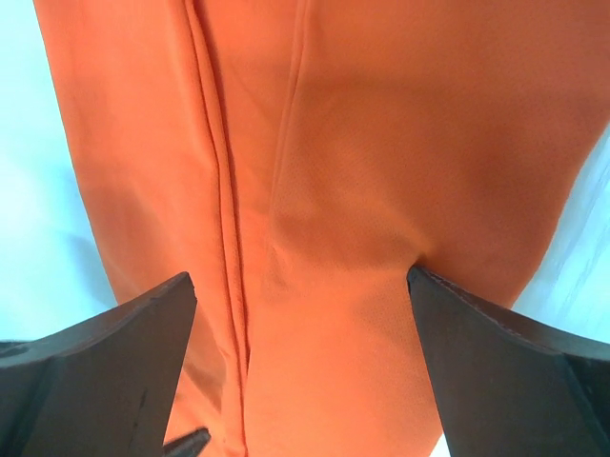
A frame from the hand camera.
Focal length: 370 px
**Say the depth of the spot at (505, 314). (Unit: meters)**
0.094

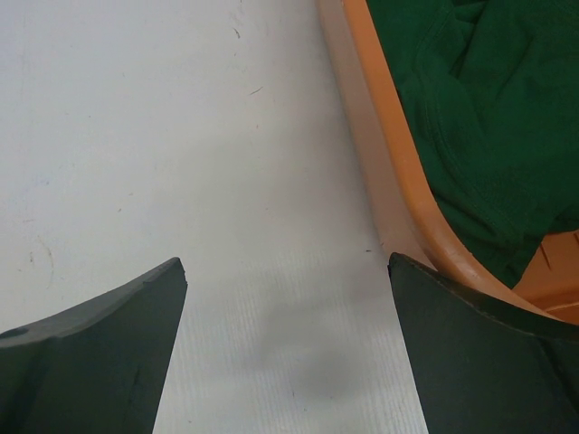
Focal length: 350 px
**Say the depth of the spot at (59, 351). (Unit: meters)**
0.069

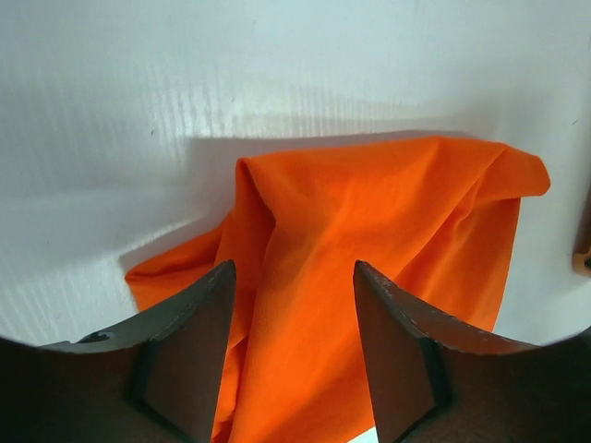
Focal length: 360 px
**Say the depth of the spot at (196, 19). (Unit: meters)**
0.149

